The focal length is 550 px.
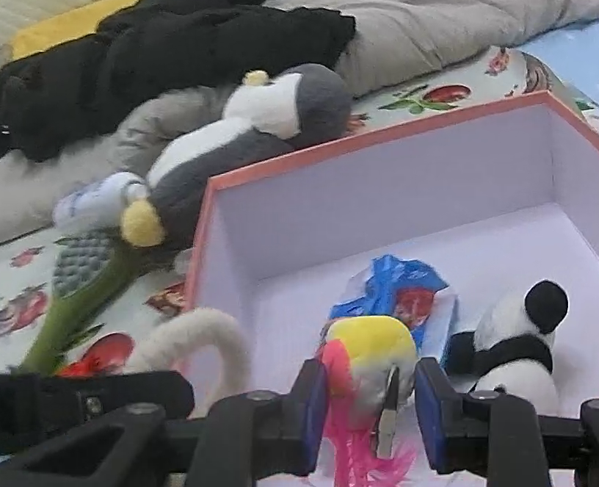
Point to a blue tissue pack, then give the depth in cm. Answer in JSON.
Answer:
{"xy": [395, 294], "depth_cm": 36.5}

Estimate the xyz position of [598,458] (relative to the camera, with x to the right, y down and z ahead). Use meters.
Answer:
(0.046, 0.034, 0.072)

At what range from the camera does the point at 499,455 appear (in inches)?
2.85

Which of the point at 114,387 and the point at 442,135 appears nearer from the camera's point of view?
the point at 114,387

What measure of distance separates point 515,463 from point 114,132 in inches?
33.78

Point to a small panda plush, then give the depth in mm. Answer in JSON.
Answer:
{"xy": [512, 345], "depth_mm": 314}

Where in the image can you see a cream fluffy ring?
[204,345]

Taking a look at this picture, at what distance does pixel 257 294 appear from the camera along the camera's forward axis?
51.6cm

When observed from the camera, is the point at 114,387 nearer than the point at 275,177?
Yes

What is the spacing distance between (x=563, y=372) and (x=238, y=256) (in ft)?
0.960

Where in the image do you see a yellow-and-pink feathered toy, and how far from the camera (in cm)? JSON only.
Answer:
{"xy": [373, 367], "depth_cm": 14.6}

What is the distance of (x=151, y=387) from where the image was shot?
16.0 centimetres

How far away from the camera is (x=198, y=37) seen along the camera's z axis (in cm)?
73.3

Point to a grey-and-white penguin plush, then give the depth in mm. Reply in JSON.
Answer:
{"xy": [240, 140], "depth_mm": 584}

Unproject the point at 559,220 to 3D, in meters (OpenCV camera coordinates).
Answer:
(0.240, -0.021, 0.465)

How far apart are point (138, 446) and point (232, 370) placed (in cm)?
12.1

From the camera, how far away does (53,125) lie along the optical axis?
2.667 ft

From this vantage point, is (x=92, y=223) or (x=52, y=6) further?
(x=52, y=6)

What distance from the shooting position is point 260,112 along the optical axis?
609mm

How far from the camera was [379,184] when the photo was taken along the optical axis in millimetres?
479

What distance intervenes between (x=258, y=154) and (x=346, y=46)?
0.939ft

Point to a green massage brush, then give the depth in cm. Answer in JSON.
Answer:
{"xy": [86, 288], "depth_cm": 57.0}

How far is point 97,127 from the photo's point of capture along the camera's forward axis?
2.734 feet
